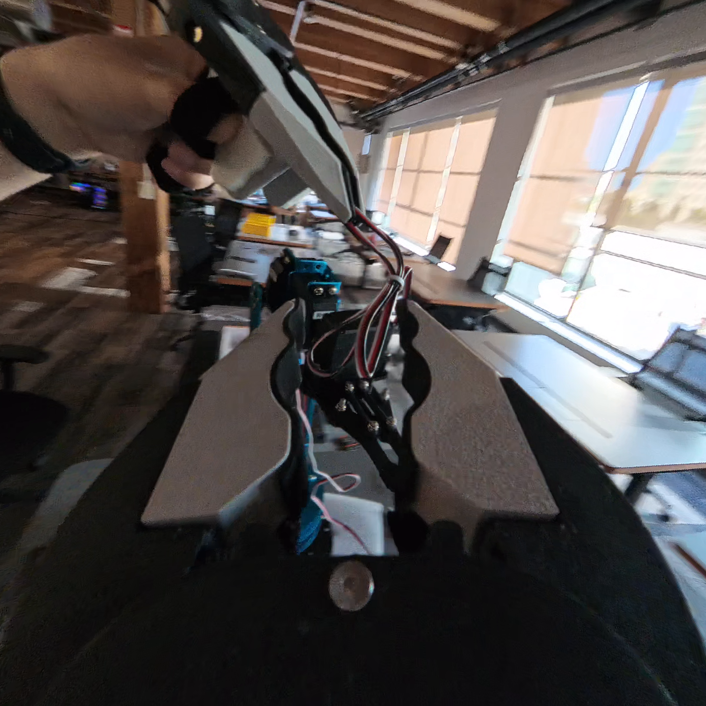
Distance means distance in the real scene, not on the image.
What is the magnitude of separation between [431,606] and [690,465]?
192.9 cm

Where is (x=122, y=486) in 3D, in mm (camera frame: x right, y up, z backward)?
(-43, -24, -70)

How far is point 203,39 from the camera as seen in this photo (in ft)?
0.48

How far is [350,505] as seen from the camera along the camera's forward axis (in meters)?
0.48

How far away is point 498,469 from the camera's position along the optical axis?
0.234 feet

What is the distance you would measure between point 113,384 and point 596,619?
277.3 centimetres

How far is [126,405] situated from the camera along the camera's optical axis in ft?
7.14

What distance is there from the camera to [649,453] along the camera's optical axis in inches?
55.77

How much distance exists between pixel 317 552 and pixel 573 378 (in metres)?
2.00

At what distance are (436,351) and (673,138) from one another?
449.4 centimetres

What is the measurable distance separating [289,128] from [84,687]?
0.583 ft

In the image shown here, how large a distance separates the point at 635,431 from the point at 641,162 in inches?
124.27

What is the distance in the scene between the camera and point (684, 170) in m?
3.00

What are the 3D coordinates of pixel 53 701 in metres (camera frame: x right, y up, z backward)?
(-0.034, -0.039, -0.044)

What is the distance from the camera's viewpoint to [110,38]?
0.598ft

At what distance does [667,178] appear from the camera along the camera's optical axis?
10.220 ft

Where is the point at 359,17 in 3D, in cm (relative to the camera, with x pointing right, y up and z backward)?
(7.1, 381.8, -390.5)

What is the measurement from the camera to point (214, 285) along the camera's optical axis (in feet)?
8.29
